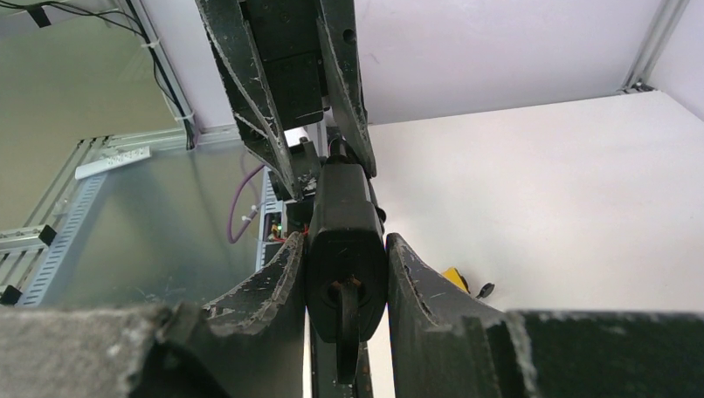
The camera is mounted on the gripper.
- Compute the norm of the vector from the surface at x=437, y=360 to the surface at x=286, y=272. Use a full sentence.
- distance from the surface at x=437, y=360 to the surface at x=286, y=272 is roughly 5 centimeters
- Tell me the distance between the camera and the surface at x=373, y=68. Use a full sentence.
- From the viewpoint of this photo, the surface at x=373, y=68 is 79 centimeters away.
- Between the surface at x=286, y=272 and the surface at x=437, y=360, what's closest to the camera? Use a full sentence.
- Between the surface at x=286, y=272 and the surface at x=437, y=360, the one more in the foreground is the surface at x=437, y=360.
